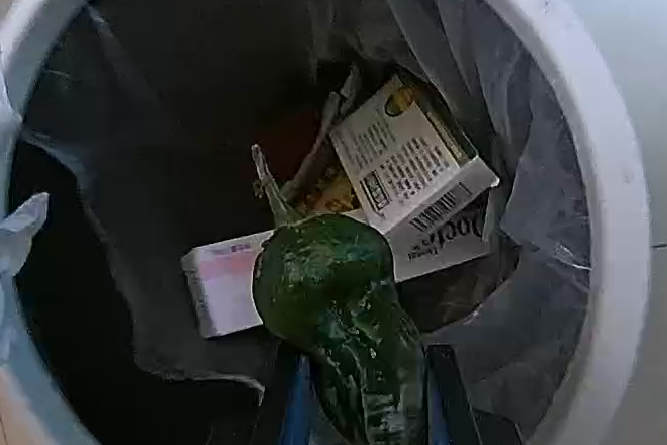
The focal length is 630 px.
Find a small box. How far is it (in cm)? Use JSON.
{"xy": [415, 171], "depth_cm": 26.3}
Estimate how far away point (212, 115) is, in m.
0.282
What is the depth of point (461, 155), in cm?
25.3
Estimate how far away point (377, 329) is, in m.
0.115
